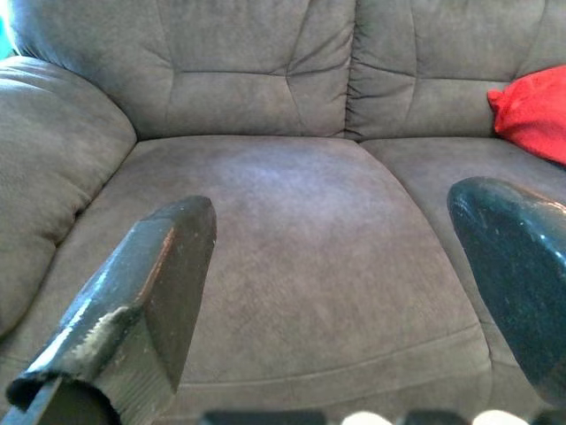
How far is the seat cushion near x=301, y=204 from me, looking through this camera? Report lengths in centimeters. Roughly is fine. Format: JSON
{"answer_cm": 47}
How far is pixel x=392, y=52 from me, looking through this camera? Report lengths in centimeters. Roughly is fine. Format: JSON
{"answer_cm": 75}
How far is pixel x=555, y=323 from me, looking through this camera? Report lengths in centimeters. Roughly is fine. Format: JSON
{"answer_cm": 6}
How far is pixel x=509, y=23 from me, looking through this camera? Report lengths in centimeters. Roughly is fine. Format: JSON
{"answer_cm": 77}
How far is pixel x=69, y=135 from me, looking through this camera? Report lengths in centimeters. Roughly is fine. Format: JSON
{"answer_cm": 50}
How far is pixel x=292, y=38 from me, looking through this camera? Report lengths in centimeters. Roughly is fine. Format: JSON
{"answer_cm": 71}
